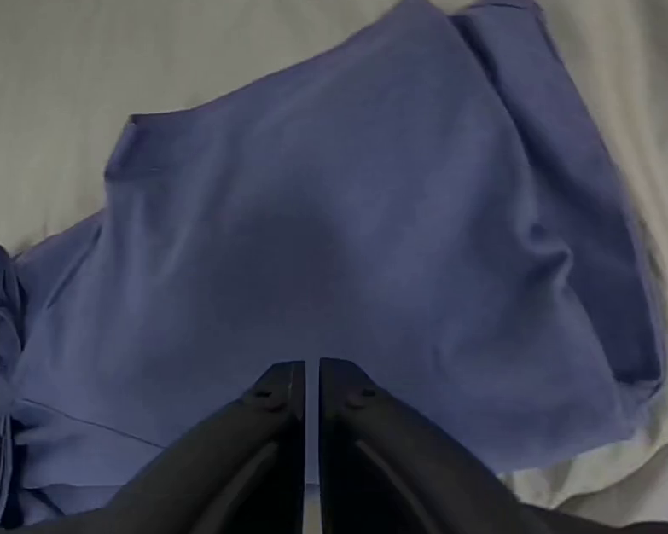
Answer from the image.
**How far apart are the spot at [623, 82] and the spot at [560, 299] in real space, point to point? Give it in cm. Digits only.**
9.3

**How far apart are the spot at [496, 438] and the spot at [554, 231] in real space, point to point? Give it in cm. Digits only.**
6.8

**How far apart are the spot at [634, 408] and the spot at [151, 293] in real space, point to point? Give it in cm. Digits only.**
18.4

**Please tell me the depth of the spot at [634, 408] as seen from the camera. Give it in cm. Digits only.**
12.8

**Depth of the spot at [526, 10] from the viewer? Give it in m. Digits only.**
0.163

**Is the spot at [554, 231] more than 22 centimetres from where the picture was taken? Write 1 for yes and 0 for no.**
0

